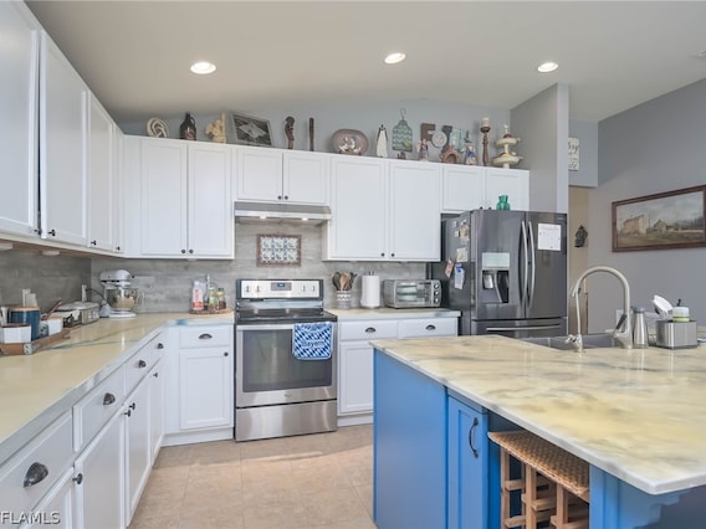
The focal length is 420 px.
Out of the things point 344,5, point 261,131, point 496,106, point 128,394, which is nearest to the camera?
point 128,394

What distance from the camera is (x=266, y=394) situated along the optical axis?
3.09 meters

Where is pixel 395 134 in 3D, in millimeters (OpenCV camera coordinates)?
(425, -1275, 4092)

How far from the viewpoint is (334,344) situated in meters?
3.26

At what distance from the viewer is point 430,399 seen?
1.49 m

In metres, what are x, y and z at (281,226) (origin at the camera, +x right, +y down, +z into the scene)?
(-0.63, -0.34, 3.76)

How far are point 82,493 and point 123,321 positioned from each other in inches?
68.2

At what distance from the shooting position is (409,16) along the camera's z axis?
2551 mm

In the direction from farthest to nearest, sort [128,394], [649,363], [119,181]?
[119,181], [128,394], [649,363]

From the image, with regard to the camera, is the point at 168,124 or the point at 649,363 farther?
the point at 168,124

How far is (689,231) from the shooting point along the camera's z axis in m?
3.60

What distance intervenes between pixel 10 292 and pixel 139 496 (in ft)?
3.92

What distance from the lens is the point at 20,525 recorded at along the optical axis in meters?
0.96

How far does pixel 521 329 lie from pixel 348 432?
1.63 metres

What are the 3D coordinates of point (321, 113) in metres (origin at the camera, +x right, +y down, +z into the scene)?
(-0.29, -1.40, 3.88)

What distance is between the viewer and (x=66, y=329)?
7.49ft

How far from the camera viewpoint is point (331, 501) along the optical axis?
2.27 metres

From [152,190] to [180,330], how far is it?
1.08m

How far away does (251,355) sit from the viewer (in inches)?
121

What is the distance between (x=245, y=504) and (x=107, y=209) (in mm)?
1914

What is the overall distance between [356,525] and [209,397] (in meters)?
1.46

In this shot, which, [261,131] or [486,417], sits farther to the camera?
[261,131]

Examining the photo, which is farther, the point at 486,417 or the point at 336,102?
the point at 336,102
